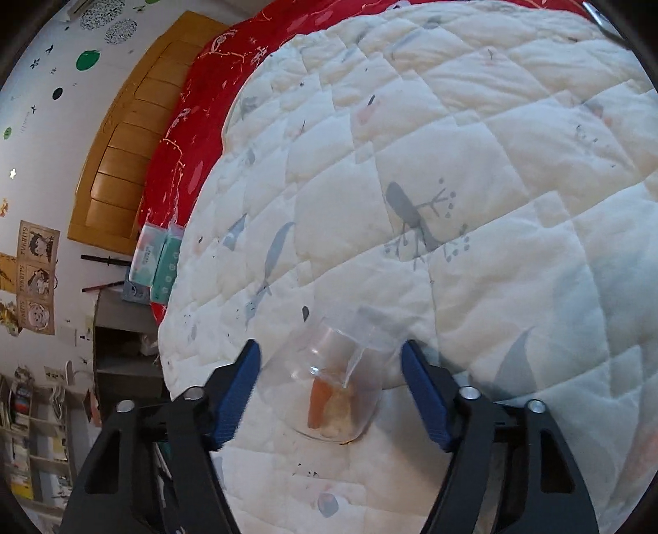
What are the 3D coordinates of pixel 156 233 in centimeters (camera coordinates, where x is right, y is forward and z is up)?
(-33.7, 40.8, 8.9)

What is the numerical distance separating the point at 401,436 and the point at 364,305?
7.6cm

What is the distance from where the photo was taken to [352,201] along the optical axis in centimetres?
16.2

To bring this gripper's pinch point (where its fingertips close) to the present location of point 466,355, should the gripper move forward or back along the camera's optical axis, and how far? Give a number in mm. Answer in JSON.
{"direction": "back", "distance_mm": 33}

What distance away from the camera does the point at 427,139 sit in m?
0.131

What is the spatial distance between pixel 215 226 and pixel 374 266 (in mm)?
261

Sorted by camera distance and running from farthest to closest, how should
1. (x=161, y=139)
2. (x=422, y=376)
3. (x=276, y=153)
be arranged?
(x=161, y=139), (x=276, y=153), (x=422, y=376)

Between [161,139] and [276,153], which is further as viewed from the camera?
[161,139]

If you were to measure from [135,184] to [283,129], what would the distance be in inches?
59.36

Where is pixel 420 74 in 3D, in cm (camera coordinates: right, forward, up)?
(7.4, 14.4, 16.6)

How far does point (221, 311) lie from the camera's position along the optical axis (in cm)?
26.6

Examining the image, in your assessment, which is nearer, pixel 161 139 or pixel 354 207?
pixel 354 207

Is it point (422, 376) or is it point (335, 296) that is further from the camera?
point (335, 296)

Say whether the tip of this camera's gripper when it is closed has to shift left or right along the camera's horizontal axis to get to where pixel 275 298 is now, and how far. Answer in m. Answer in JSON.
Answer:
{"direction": "left", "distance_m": 0.043}

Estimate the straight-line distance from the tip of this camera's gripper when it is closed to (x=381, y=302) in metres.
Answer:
0.037

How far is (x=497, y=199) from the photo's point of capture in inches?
3.88

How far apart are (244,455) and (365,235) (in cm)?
22.4

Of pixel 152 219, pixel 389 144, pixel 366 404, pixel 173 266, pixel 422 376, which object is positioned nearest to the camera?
pixel 422 376

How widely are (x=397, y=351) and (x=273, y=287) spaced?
0.382ft

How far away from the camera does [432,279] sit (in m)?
0.116

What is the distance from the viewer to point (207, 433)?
6.0 cm

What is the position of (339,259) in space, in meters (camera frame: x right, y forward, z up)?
(0.007, 0.160, 0.012)

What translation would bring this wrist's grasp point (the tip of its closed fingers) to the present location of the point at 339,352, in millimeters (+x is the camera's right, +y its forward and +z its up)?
(5, 9, -5)

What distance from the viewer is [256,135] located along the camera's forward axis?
312 mm

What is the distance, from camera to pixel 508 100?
0.316 feet

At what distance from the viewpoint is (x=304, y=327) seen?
0.559 feet

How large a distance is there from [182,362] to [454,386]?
366mm
